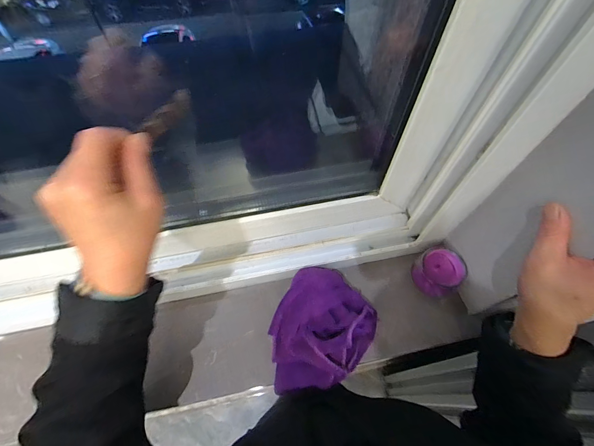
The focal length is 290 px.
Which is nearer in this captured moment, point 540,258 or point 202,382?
point 540,258

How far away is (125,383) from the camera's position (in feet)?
0.81

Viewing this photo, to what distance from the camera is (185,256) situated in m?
0.44

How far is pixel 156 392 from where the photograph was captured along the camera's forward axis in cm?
34.5

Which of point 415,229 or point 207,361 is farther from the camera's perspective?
point 415,229

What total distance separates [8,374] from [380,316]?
1.637 ft

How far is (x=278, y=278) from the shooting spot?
419mm

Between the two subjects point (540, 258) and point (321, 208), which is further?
point (321, 208)

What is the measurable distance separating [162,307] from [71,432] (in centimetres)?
17.5

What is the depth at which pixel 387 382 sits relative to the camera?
4.040 ft

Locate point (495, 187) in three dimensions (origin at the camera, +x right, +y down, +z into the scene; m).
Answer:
(0.216, -0.038, 0.311)

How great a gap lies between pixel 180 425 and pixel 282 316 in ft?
3.65

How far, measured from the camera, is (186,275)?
0.41m

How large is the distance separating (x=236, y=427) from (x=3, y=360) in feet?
3.50

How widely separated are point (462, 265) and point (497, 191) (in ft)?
0.36

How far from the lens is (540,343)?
0.27m

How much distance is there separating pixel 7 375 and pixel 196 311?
0.25 metres

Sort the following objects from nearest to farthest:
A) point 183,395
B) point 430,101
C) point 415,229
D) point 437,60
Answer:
point 437,60
point 430,101
point 183,395
point 415,229

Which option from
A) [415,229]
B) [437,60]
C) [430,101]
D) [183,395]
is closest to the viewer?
[437,60]

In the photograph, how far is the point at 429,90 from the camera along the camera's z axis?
10.15 inches

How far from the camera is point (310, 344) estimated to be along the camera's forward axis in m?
0.34

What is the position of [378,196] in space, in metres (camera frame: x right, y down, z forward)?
(0.114, -0.037, 0.402)

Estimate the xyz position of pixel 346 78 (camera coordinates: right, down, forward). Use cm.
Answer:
(12.2, -35.5, 70.1)
